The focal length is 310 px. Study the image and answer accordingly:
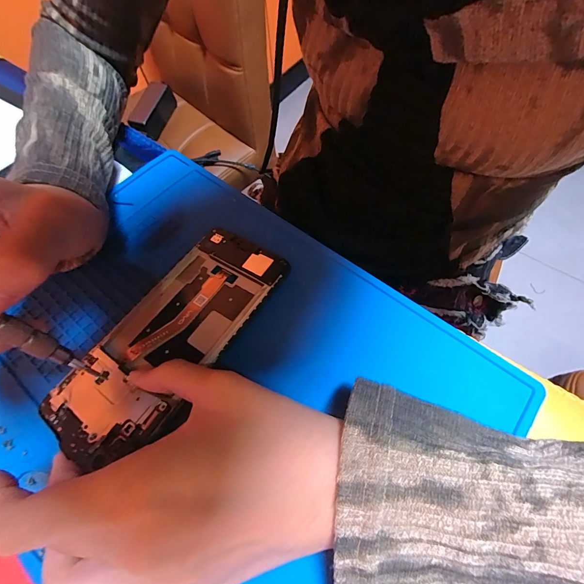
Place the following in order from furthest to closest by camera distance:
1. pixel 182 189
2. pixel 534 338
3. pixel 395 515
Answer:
pixel 534 338
pixel 182 189
pixel 395 515

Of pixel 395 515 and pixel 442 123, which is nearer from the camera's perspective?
pixel 395 515

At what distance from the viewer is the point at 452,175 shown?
0.869 feet

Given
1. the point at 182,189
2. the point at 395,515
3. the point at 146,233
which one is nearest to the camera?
the point at 395,515

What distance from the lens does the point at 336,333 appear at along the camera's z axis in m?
0.192

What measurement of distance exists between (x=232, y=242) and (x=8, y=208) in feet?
0.370

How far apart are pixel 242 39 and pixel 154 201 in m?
0.460

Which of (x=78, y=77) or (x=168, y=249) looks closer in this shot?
(x=168, y=249)

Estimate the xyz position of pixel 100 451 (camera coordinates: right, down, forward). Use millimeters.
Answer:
(-92, 77, 153)

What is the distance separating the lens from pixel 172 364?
6.17 inches

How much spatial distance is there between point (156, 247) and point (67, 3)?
217 millimetres

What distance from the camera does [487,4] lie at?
0.427 feet

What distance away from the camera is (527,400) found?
166mm

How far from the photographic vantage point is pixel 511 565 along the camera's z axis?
4.17 inches

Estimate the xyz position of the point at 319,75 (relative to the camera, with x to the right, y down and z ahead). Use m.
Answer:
(0.022, -0.172, 0.252)

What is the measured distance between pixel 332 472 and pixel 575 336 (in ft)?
3.864

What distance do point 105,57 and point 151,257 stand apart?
0.215 m

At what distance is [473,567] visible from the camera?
0.108 m

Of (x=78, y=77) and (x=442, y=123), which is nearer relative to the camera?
(x=442, y=123)

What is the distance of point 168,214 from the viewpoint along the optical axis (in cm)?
24.4

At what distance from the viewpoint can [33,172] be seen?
17.4 cm

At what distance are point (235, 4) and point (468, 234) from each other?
516 mm

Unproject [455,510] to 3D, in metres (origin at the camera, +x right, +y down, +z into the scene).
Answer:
(0.058, 0.077, 0.107)
